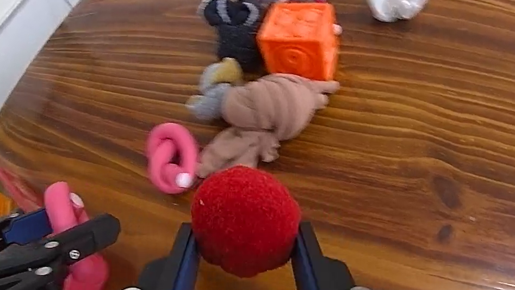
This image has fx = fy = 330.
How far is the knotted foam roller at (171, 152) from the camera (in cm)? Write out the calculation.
Physical size ≈ 5.6 cm
Opposite edges: (169, 194), (174, 123)
Size in the image = sqrt((174 - 169)^2 + (194 - 123)^2) = 71 px
Depth = focal length * physical size / size in the image = 330 * 5.6 / 71 = 26.0 cm
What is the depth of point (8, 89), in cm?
102.7
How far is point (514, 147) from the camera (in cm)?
18.2
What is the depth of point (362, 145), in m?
0.226
